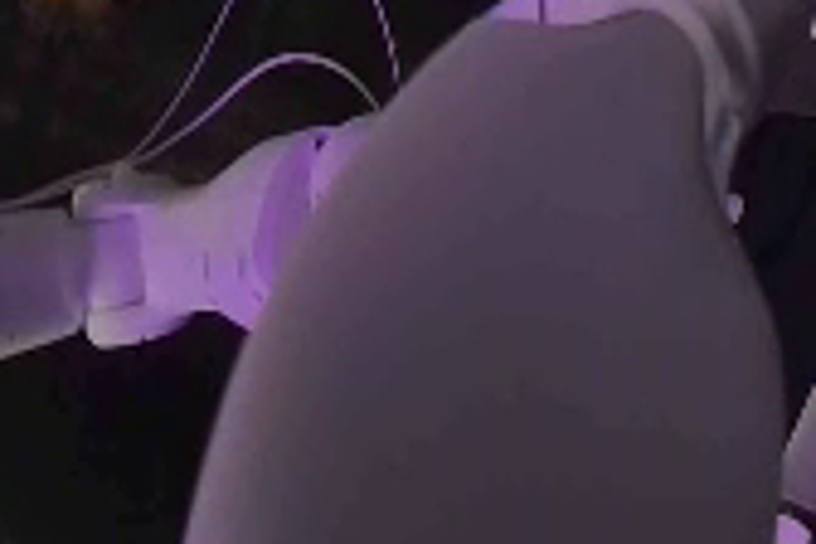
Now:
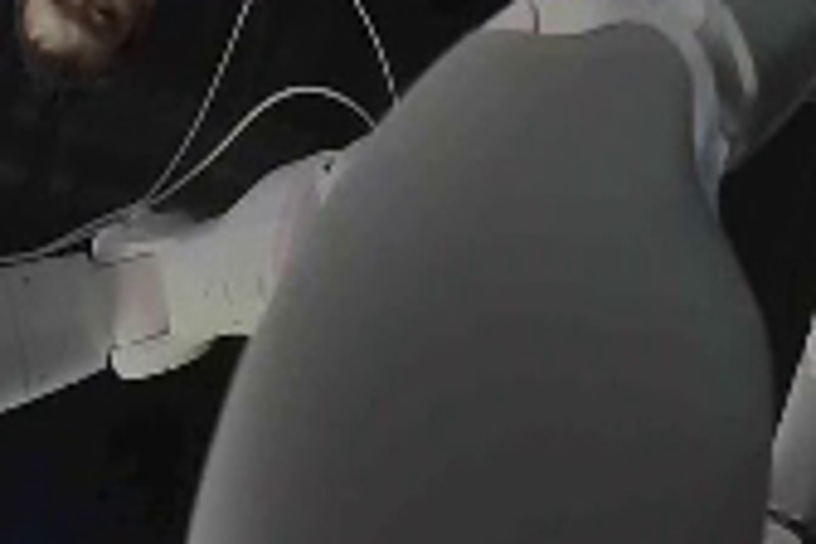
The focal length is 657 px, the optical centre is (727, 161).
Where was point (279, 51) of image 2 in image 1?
[283, 17]
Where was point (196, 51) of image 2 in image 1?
[201, 7]
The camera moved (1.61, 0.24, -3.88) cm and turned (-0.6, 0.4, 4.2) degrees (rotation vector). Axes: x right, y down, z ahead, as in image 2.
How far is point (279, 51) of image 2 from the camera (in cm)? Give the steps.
In image 1: (283, 17)
Lens distortion: too large to triangulate
Depth ≈ 112.4 cm
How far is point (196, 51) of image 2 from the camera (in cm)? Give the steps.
In image 1: (201, 7)
Lens distortion: too large to triangulate
Depth ≈ 110.6 cm
